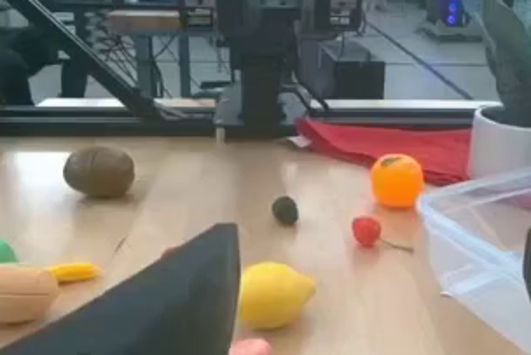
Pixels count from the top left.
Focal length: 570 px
If the picture stays fixed, which way must the frame move to put the orange pumpkin @ 395,172 in the centre, right or left?
=> right
Hit the red berry @ 365,226 sideways toward the nearest side edge of the frame. Which way is that, right or left?
=> right
Relative to the orange pumpkin @ 395,172, is steering to the right a move toward or away from it?
=> toward
If air were blown at the red berry @ 365,226 from the outside inward toward the photo's middle, which way would the red berry @ 365,226 be pushed, left or right?
=> left
